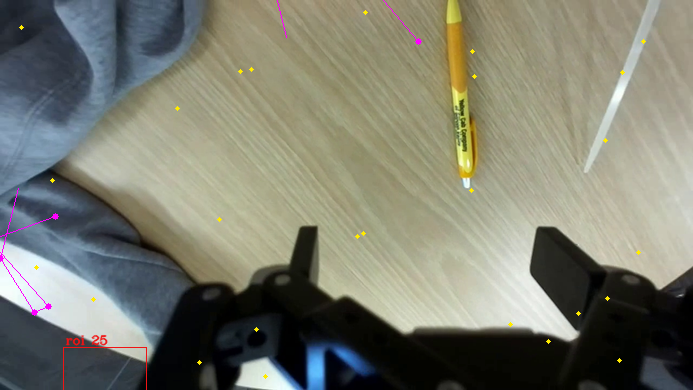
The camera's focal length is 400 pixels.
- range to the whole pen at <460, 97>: 28.0cm
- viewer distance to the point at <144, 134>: 34.9cm
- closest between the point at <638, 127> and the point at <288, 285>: The point at <288, 285>
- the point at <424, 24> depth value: 26.3cm
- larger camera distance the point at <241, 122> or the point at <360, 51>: The point at <241, 122>
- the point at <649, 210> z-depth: 31.2cm
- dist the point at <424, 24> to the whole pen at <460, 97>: 5.5cm
